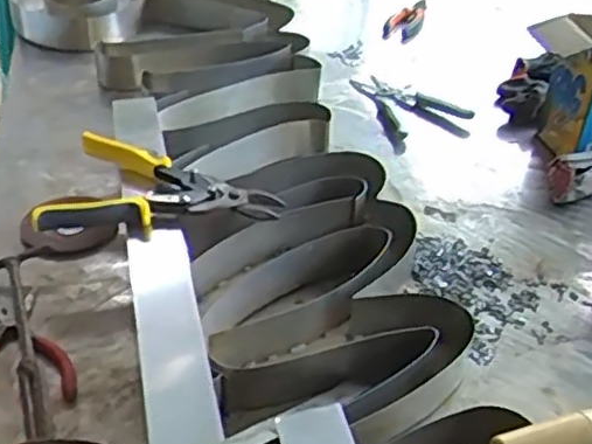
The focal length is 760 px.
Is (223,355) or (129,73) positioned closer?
(223,355)

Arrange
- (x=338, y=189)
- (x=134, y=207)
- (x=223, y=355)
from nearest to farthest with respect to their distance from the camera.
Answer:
(x=223, y=355), (x=134, y=207), (x=338, y=189)

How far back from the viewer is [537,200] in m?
0.96

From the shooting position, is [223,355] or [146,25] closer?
[223,355]

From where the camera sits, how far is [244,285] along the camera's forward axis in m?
0.77

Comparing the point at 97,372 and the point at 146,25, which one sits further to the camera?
the point at 146,25

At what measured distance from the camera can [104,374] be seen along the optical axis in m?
0.67

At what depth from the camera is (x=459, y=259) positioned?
818 mm

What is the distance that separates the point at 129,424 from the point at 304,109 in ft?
1.61

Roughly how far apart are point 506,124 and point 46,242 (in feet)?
2.19

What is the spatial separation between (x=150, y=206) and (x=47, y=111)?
0.36 metres

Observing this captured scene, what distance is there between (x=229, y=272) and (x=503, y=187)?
38.5 centimetres

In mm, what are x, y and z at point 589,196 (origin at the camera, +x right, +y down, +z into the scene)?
(365, -31, 929)

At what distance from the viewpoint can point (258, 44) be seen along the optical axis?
45.28 inches

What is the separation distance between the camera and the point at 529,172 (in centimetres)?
100.1

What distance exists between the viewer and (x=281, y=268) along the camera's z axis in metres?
0.77

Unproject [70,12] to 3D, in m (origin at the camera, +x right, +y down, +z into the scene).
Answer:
(-0.340, -0.317, 1.180)

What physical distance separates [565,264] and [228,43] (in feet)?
2.02

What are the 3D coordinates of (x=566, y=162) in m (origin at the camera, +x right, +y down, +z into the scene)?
(0.339, -0.074, 0.936)

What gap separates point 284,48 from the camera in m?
1.13

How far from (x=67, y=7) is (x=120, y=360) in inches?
27.30

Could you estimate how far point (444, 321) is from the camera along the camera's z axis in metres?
0.69

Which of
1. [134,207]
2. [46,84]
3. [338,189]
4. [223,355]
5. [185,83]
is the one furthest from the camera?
[46,84]
